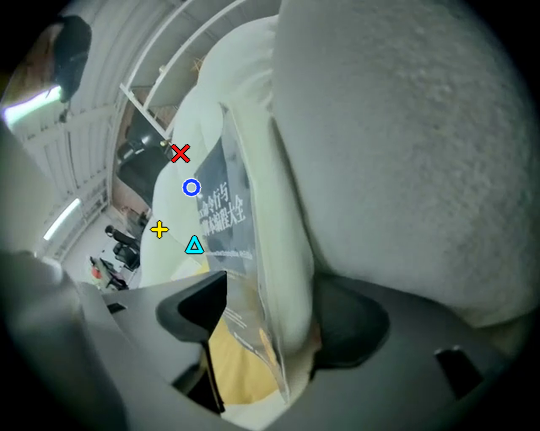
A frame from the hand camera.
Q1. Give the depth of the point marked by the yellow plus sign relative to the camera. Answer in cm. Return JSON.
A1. {"estimate_cm": 36.7}

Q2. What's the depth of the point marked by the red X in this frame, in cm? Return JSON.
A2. {"estimate_cm": 29.9}

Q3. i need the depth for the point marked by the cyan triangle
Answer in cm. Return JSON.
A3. {"estimate_cm": 35.7}

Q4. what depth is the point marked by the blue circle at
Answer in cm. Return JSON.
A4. {"estimate_cm": 32.0}

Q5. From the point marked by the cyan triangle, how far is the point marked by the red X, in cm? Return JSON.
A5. {"estimate_cm": 27.2}

